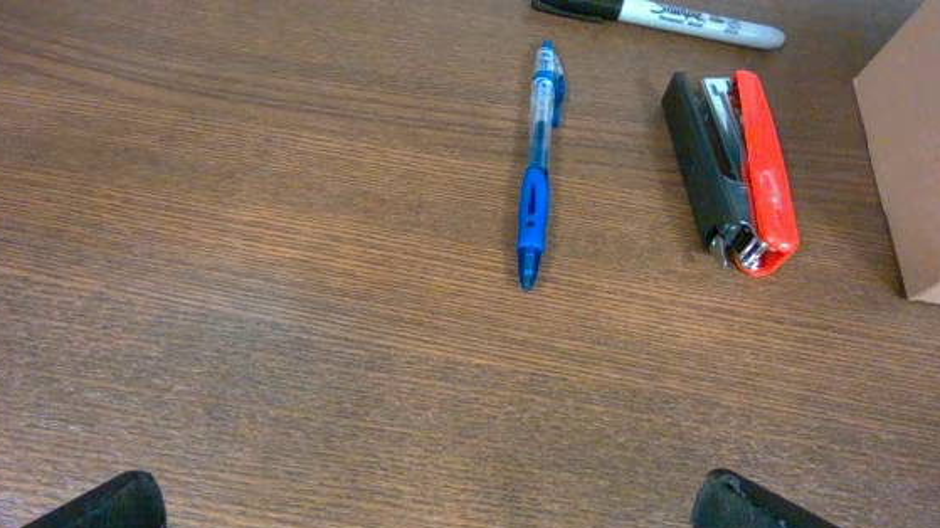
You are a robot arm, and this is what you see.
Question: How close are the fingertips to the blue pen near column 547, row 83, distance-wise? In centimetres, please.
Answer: Something like 21.9cm.

